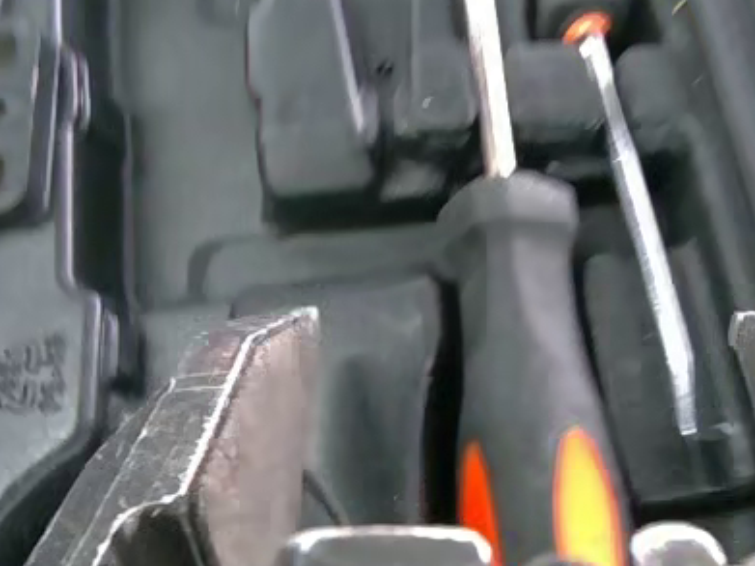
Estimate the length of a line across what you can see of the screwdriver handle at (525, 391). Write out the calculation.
True span: about 2.0 cm
Edges: (462, 401), (592, 381)
Apparent span = sqrt((592 - 462)^2 + (401 - 381)^2) = 132 px
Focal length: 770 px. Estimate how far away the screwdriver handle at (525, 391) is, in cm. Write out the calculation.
Distance = focal length * true span / apparent span = 770 * 2.0 / 132 = 11.7 cm
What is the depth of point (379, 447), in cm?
11.7
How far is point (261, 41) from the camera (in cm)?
14.5
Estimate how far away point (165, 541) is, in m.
0.061
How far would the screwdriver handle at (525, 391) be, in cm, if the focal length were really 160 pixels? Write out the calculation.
Distance = focal length * true span / apparent span = 160 * 2.0 / 132 = 2.4 cm
